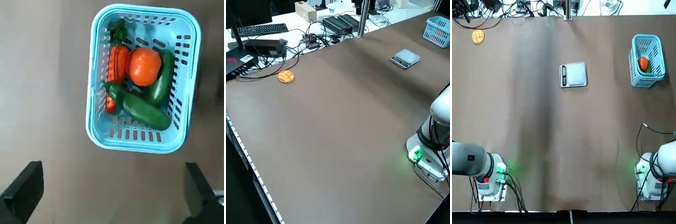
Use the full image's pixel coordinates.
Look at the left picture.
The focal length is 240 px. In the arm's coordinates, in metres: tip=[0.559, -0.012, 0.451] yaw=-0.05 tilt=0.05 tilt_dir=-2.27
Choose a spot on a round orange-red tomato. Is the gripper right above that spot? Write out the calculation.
Round orange-red tomato: pixel (144, 66)
Where the gripper would land: (129, 78)
Offset right in the image: about 0.031 m
Offset up in the image: about 0.029 m
Image right, in the arm's axes = (cos(yaw), sin(yaw)) = (cos(-0.05), sin(-0.05)) = (0.999, -0.050)
Image up, in the arm's axes = (-sin(yaw), cos(yaw)) = (0.050, 0.999)
Move = offset right * image right + offset up * image up = 0.031 * (0.999, -0.050) + 0.029 * (0.050, 0.999) = (0.032, 0.027) m
Target = tip + move = (0.559, -0.012) + (0.032, 0.027) = (0.591, 0.015) m
Length of the move = sqrt(0.032^2 + 0.027^2) = 0.042 m
Lined up (within 0.02 m)? 0.042 >= 0.02, so no
